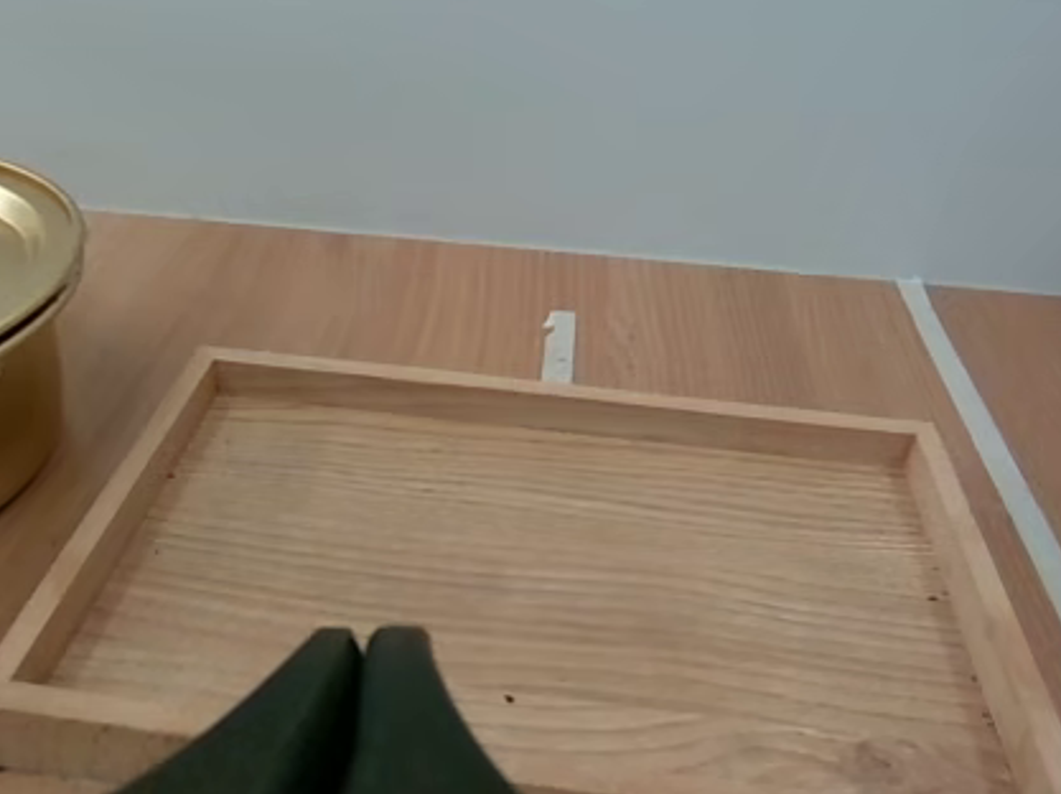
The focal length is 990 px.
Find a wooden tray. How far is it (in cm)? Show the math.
Pixel: (723, 627)
Edges: (64, 548), (1040, 676)
Size in pixels = sqrt((1040 - 64)^2 + (676 - 548)^2) = 984 px
Physical size ≈ 25.9 cm
Distance from the camera = focal length * physical size / size in pixels = 990 * 25.9 / 984 = 26.1 cm
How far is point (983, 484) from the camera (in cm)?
34.7
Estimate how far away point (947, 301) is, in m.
0.456
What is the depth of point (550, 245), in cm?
48.2
